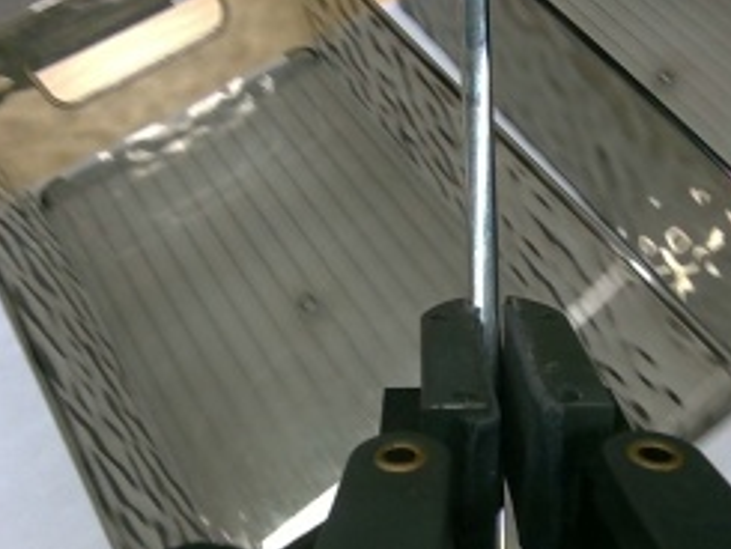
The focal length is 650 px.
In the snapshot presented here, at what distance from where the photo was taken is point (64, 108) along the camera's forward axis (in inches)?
11.70

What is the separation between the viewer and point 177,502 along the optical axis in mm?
222

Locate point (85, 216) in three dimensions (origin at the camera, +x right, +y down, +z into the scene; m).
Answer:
(-0.125, -0.026, 0.306)

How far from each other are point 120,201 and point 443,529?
0.281 m

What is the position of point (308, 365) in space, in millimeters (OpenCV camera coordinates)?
(-21, 36, 254)

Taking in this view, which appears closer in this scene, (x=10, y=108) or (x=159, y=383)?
(x=159, y=383)

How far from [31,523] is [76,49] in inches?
7.34

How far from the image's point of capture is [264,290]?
27.3cm

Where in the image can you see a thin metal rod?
(478, 159)

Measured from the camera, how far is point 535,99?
0.266 m

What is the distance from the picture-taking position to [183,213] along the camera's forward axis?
0.298 metres

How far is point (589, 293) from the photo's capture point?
206 millimetres

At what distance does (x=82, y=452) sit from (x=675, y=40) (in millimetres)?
310

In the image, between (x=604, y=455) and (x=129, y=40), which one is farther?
(x=129, y=40)

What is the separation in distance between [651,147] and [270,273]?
0.157 m

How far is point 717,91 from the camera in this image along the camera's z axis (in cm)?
29.1

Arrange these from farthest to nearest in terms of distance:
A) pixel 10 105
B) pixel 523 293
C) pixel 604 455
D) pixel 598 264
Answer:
pixel 10 105 → pixel 523 293 → pixel 598 264 → pixel 604 455

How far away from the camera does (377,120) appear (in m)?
0.305
